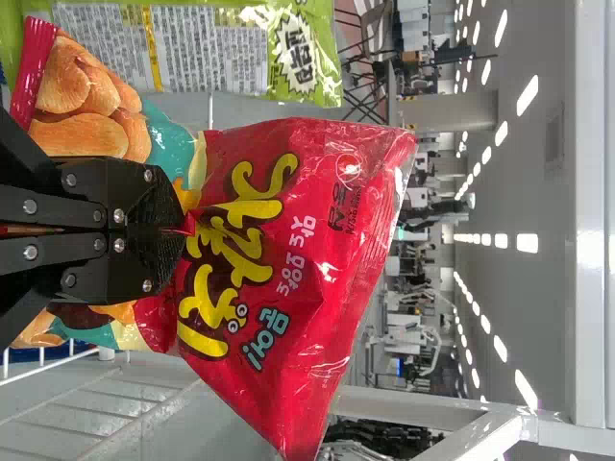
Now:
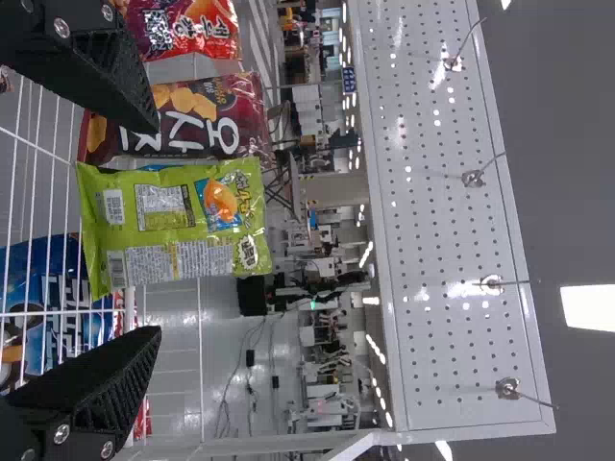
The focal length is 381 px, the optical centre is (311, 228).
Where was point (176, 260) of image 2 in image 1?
[154, 45]
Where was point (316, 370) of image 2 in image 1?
[398, 299]
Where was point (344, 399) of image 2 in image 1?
[424, 330]
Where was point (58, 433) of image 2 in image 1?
out of view
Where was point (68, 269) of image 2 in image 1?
out of view
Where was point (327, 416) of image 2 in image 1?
[405, 344]
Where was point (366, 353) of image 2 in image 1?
[451, 290]
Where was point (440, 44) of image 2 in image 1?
out of view
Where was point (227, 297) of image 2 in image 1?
hidden
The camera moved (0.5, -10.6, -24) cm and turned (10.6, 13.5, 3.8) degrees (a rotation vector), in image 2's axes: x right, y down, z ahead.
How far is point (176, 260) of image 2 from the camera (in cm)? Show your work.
Same point in image 1: (154, 45)
Lens distortion: small
Corrected for the turn = (154, 45) rotated by (-10.6, -13.5, -3.8) degrees = (41, 121)
Disparity in y = 121 - 260 = -139 px
Pixels from centre = 121 - 228 = -107 px
Depth = (focal length * move down - pixels from centre * move ahead) / disparity = (381 * (-10.6) - (-107) * (-24)) / (-139) = (-4038.6 - 2568) / (-139) = -6606.6 / (-139) = 47.5 cm
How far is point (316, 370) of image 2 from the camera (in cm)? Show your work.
Same point in image 1: (398, 299)
Lens distortion: small
Corrected for the turn = (398, 299) rotated by (-10.6, -13.5, -3.8) degrees = (316, 369)
Disparity in y = 369 - 370 = -1 px, too small to triangulate
Estimated depth ~ 656.2 cm
